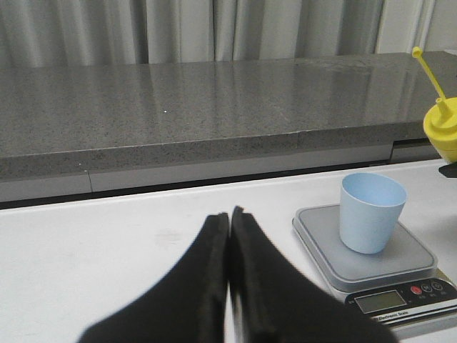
> How far off is the cup from whoever took this picture? Tell me briefly.
Approximately 17.9 inches.
> What would the cup measure tip to tip? Answer in a sentence.
It's 4.0 inches long.
